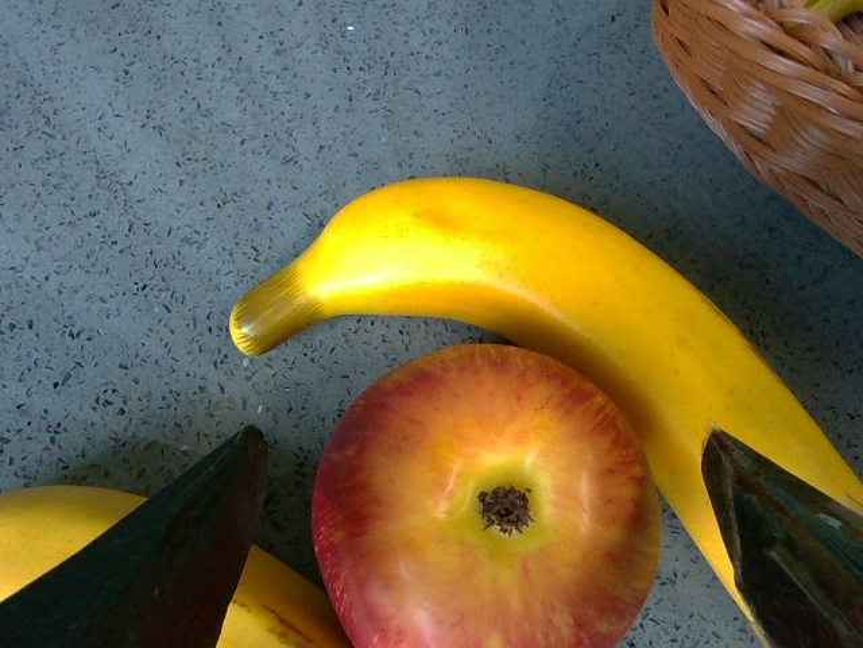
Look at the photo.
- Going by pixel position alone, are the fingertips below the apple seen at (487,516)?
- No.
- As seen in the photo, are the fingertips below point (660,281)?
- Yes.
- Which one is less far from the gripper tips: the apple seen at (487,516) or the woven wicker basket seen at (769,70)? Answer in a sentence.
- Of the apple seen at (487,516) and the woven wicker basket seen at (769,70), the one with less distance to the fingertips is the apple.
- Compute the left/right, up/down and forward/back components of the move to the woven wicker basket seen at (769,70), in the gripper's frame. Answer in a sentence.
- The TCP reaches the woven wicker basket seen at (769,70) after a tool-frame translation of 0.077 m to the right, 0.059 m up and 0.073 m forward.
